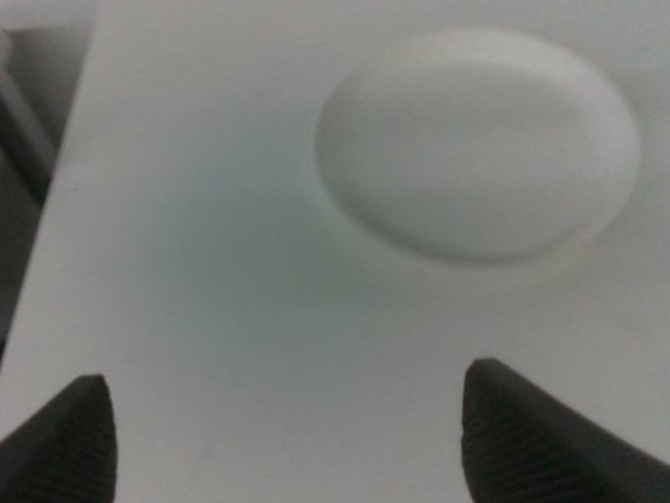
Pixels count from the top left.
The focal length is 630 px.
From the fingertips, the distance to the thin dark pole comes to 33 cm.
